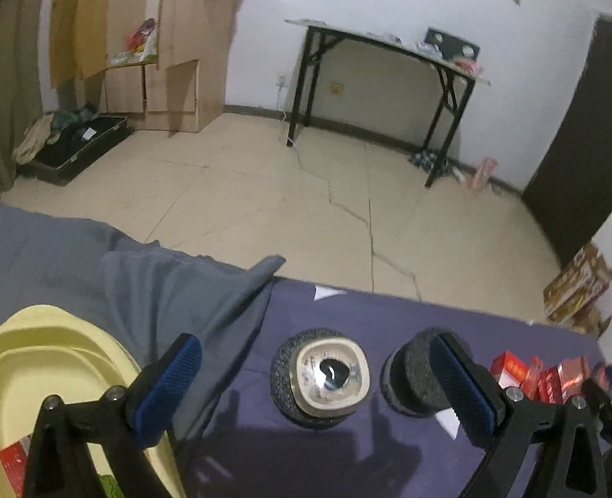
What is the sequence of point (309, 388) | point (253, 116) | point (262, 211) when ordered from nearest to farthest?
1. point (309, 388)
2. point (262, 211)
3. point (253, 116)

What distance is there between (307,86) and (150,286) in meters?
1.853

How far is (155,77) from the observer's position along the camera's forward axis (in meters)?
1.253

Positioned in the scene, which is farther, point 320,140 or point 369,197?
point 320,140

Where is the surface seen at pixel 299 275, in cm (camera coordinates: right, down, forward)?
(-2.1, 9.0, 92.4)

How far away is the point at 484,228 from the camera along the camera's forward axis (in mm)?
1400

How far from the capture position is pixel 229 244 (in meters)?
0.967

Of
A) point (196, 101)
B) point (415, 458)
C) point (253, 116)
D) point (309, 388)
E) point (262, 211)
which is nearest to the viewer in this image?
point (309, 388)

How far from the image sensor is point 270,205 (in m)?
1.157

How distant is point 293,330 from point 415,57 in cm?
155.8

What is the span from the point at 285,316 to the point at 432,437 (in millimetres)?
189

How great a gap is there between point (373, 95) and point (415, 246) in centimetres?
116.4

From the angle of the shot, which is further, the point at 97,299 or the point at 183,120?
the point at 183,120

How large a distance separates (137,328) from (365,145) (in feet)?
6.141

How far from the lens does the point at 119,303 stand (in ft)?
0.692

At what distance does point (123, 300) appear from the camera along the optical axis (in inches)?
8.47

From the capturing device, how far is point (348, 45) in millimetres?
1417

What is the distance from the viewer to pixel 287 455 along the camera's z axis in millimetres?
171

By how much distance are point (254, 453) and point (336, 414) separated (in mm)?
92

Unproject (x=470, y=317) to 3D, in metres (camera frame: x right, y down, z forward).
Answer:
(0.211, 0.086, 0.296)

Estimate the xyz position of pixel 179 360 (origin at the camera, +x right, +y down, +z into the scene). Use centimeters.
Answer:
(-4.7, 4.0, 8.7)

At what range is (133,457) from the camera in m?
0.041
